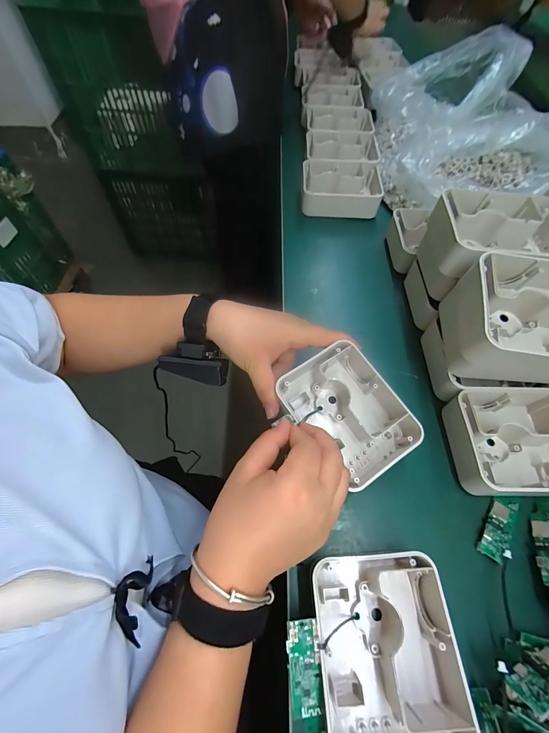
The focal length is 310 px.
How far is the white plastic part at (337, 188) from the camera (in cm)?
52.6
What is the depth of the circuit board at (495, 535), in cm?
29.3
